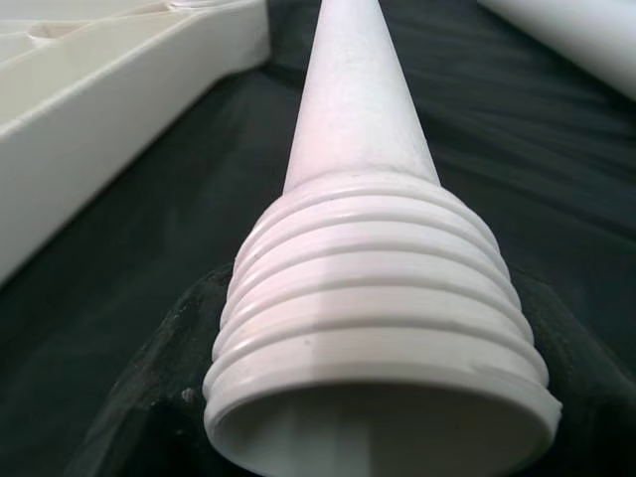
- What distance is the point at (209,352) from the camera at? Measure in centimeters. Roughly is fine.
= 6
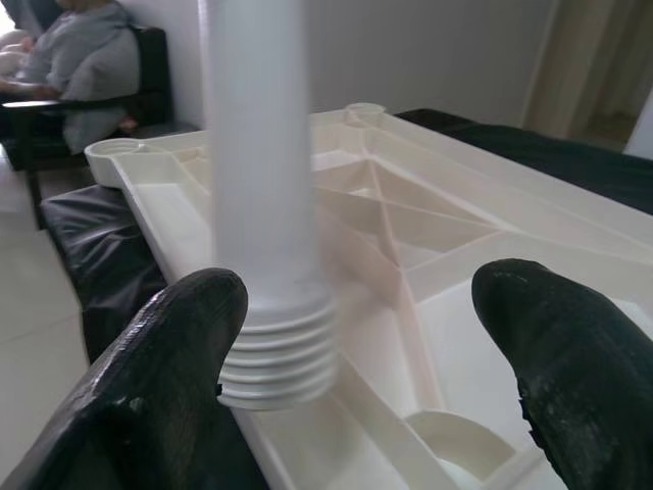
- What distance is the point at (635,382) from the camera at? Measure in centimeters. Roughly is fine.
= 6
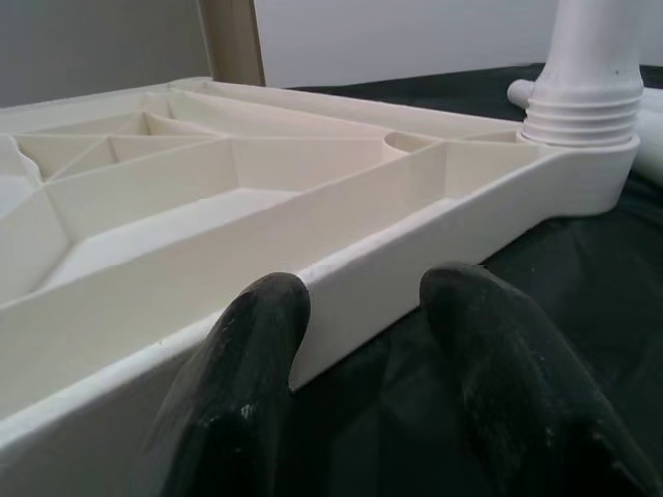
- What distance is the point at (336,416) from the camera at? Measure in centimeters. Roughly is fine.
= 11
